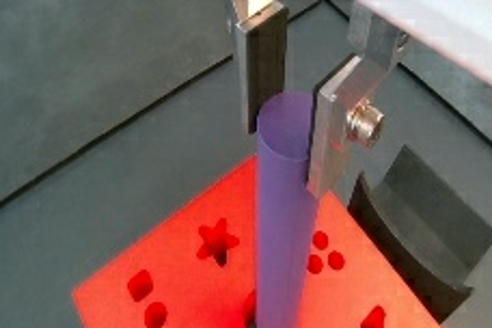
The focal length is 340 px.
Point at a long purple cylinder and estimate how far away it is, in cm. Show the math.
Pixel: (285, 212)
Endpoints: (258, 218), (315, 219)
Apparent size = √((315 - 258)² + (219 - 218)²) = 57 px
True size ≈ 3.0 cm
Depth = focal length · true size / apparent size = 340 · 3.0 / 57 = 17.9 cm
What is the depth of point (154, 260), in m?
0.286
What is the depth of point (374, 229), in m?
0.321
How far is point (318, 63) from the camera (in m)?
0.486
